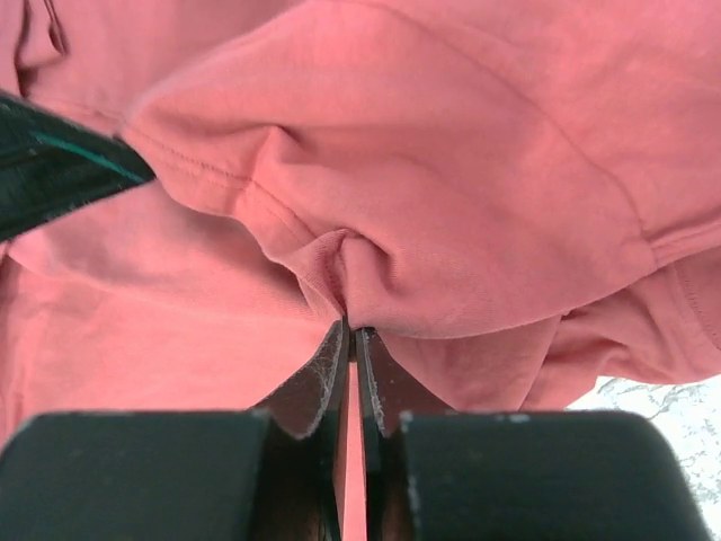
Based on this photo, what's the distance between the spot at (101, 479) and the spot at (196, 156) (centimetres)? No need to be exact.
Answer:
Estimated: 17 centimetres.
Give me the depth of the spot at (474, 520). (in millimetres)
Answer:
The spot at (474, 520) sits about 30 millimetres away.
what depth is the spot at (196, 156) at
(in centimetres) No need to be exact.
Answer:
About 18 centimetres from the camera.
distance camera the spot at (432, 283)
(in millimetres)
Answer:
I'd estimate 164 millimetres.
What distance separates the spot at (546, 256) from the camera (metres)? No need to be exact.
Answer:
0.18 metres.
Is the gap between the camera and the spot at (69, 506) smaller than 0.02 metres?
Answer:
No
